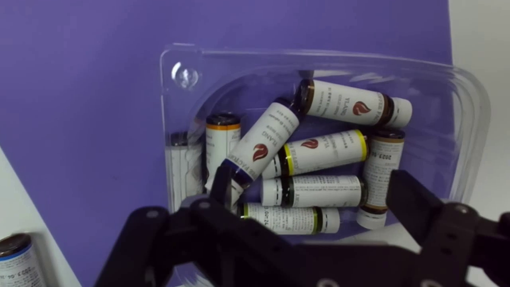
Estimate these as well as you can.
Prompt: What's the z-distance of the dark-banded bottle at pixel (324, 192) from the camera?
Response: 8.3 inches

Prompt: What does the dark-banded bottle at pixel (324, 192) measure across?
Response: 0.9 inches

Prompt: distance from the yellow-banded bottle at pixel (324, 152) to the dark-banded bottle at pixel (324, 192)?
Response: 1.2 inches

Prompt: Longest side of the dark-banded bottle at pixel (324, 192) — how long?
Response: 3.0 inches

